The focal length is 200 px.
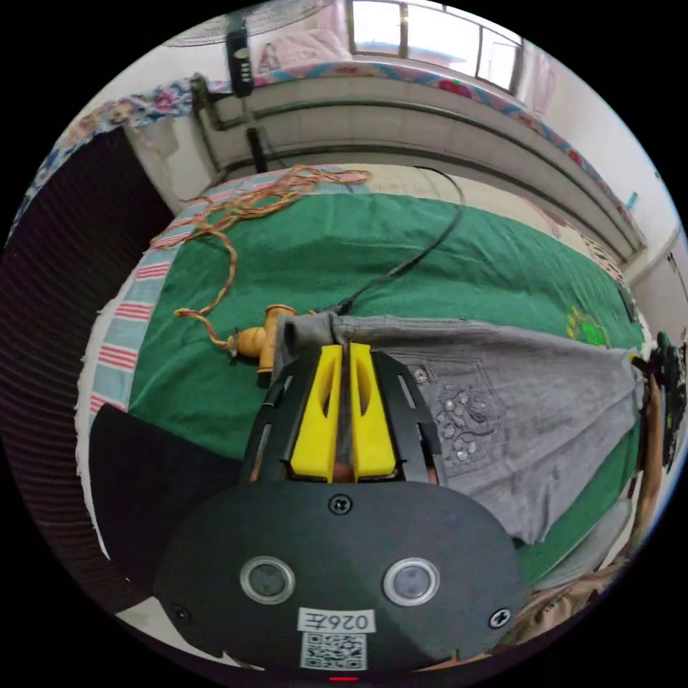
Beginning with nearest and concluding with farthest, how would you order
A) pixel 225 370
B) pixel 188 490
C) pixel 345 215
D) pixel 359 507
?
pixel 359 507 < pixel 188 490 < pixel 225 370 < pixel 345 215

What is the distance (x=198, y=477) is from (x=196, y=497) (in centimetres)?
2.3

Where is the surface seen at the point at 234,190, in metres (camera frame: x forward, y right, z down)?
(0.374, -0.288, -0.413)

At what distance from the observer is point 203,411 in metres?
0.20

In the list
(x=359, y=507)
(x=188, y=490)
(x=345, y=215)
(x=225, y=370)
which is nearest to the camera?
(x=359, y=507)

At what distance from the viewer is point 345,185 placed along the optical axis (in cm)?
35.4

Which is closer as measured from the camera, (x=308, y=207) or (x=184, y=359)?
(x=184, y=359)

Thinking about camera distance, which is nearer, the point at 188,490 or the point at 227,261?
the point at 188,490

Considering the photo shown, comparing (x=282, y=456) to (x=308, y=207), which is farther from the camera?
(x=308, y=207)

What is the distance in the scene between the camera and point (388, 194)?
0.32 metres

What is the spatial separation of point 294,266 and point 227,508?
0.949 ft

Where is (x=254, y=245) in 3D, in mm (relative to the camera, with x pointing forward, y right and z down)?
(276, -145, -168)

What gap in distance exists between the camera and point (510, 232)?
0.943 ft

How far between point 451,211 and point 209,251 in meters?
0.45

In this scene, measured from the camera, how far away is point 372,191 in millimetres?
344

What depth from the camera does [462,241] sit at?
0.27 metres

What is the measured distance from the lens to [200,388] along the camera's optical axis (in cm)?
21.2

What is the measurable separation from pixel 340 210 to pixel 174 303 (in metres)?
0.32

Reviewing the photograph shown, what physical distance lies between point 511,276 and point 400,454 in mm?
373

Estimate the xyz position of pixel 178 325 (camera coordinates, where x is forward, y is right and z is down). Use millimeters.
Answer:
(241, -252, -39)

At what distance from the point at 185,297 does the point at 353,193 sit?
35.1cm

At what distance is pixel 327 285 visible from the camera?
26.9 centimetres

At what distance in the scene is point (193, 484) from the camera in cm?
14.6
